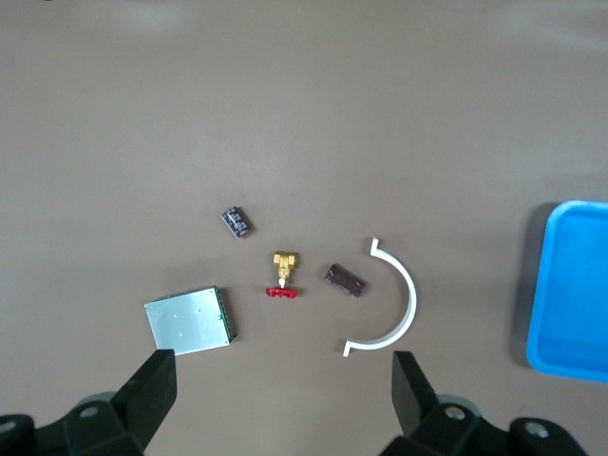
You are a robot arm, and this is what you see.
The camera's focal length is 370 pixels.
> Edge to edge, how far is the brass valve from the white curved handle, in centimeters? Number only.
11.1
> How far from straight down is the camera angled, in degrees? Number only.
9
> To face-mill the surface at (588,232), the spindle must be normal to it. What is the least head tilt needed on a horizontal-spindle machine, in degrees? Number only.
90
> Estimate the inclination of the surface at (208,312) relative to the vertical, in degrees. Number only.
89
